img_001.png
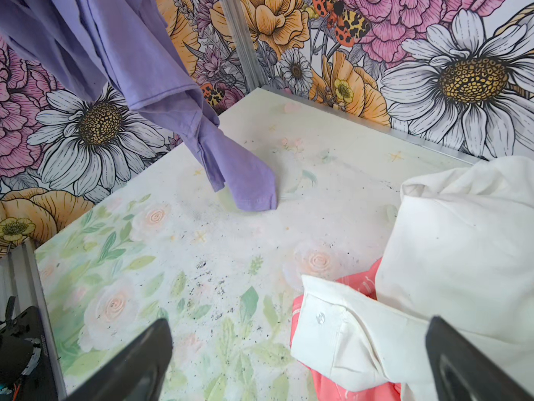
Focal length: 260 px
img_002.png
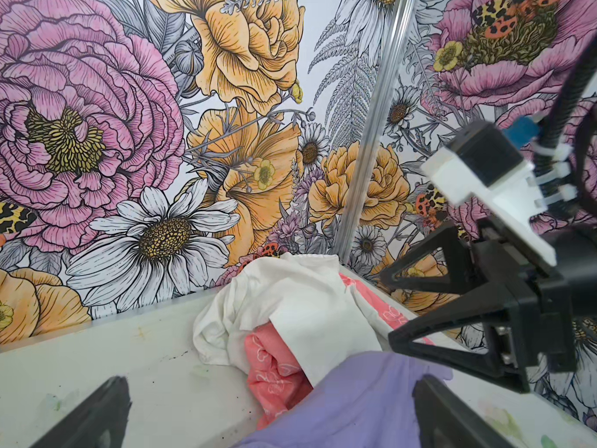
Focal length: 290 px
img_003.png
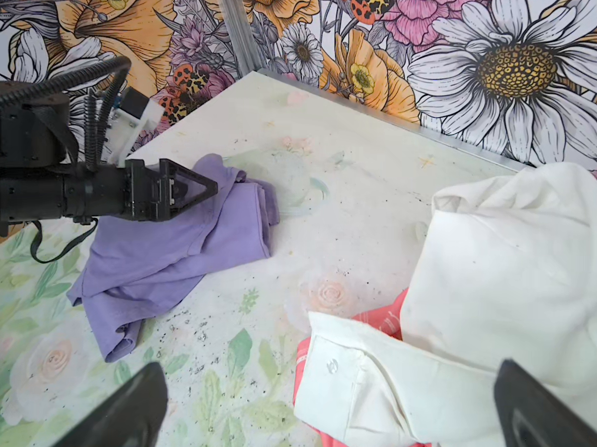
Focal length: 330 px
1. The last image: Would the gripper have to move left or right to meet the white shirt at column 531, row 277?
right
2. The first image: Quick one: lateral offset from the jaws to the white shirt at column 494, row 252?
right 7.4 inches
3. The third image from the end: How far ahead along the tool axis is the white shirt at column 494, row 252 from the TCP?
about 4.9 inches
